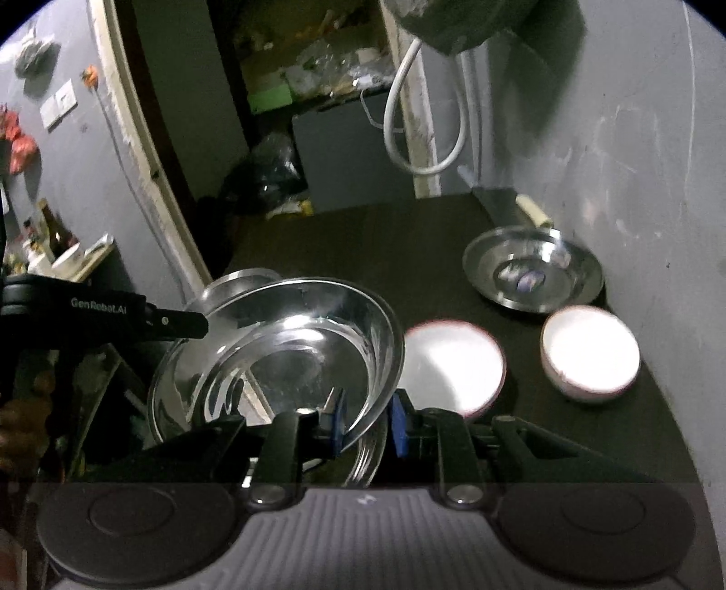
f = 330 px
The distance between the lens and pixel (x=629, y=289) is 0.248 metres.
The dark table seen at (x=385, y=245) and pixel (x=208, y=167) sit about 1.600 metres from each other.
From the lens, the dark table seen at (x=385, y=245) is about 0.441 metres away.
